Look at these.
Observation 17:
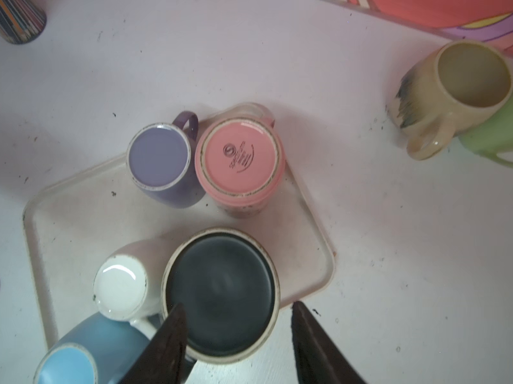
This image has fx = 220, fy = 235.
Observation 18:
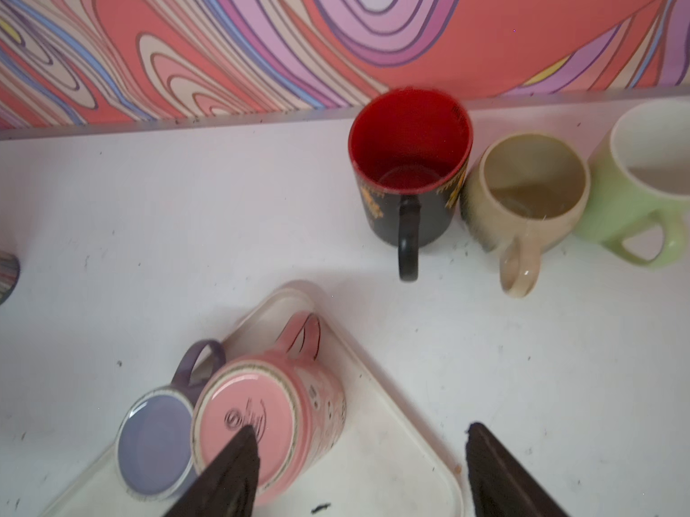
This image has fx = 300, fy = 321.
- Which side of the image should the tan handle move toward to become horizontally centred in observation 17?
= left
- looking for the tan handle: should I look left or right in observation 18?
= right
